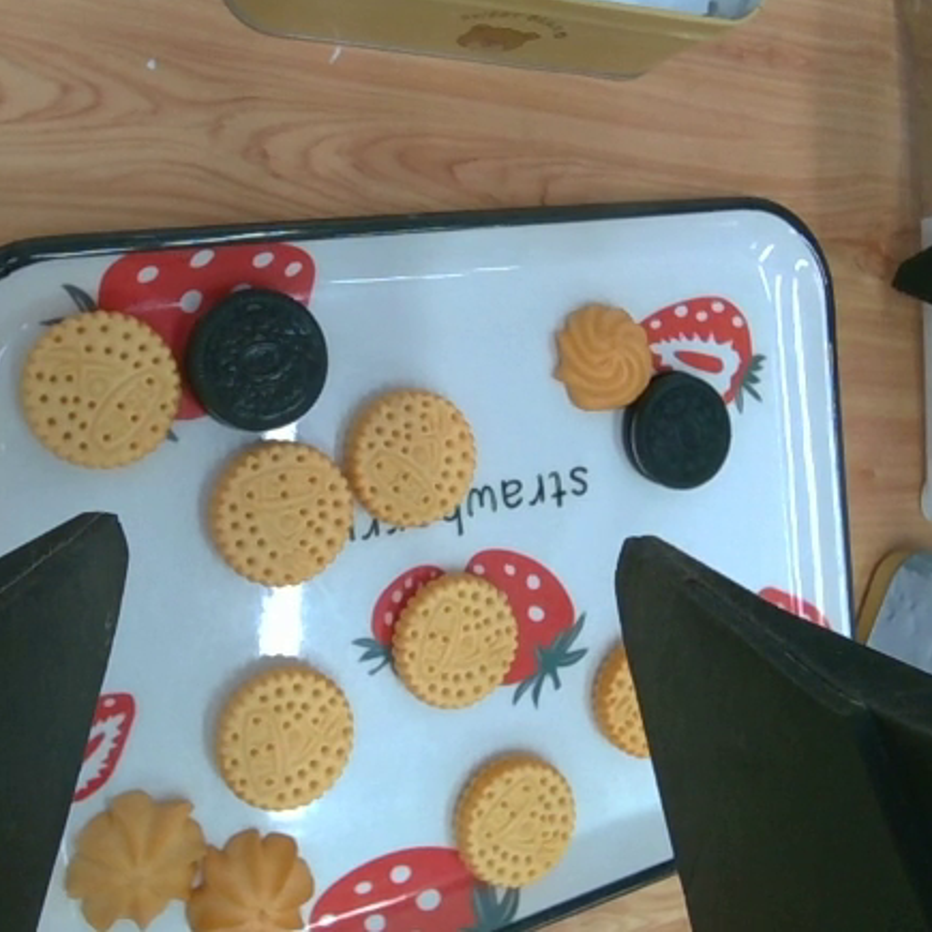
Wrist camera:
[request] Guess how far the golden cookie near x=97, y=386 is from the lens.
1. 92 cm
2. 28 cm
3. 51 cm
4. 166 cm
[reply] 2.
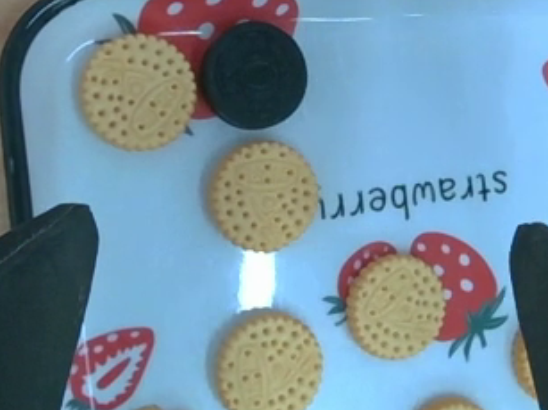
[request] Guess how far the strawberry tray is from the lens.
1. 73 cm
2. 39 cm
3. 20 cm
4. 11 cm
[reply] 2.
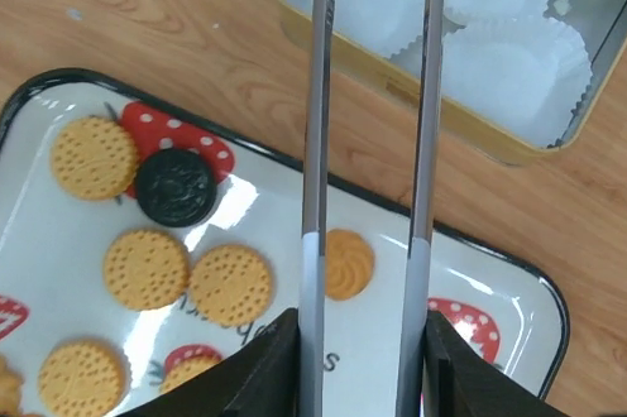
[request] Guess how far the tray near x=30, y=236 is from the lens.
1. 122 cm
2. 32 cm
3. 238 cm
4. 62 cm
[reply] 2.
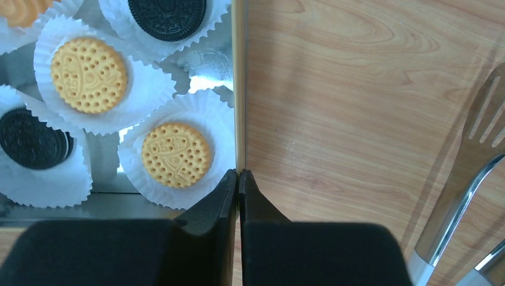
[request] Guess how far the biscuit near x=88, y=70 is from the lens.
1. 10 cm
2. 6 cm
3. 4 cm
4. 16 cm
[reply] 4.
